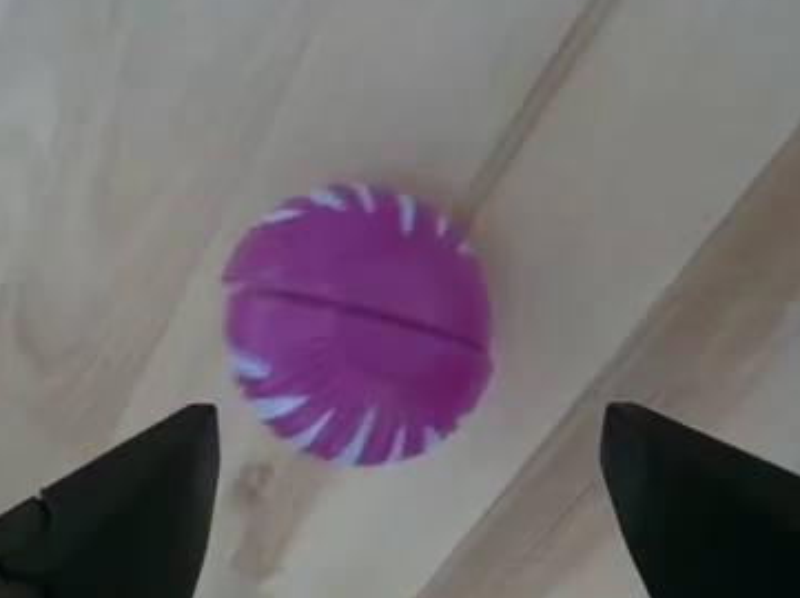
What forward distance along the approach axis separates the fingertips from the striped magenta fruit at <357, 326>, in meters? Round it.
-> 0.02 meters
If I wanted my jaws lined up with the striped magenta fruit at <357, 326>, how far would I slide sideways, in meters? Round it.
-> left 0.01 meters
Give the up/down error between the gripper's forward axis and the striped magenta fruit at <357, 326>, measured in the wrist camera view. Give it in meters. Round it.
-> up 0.01 meters
